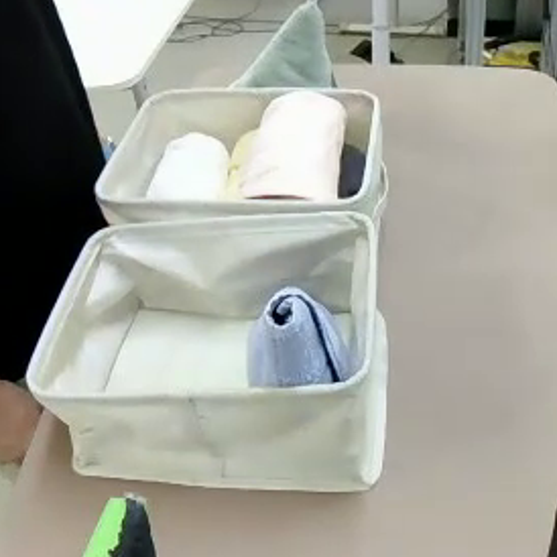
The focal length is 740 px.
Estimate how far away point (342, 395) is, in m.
0.525
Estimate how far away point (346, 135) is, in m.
0.860
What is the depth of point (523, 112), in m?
1.048
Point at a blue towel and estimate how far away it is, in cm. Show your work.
Position in the image: (299, 338)
Endpoints: (304, 293), (304, 385)
Apparent size = 385 - 293 = 92 px
Physical size ≈ 6.6 cm
Distance from the camera = focal length · physical size / apparent size = 740 · 6.6 / 92 = 53.1 cm
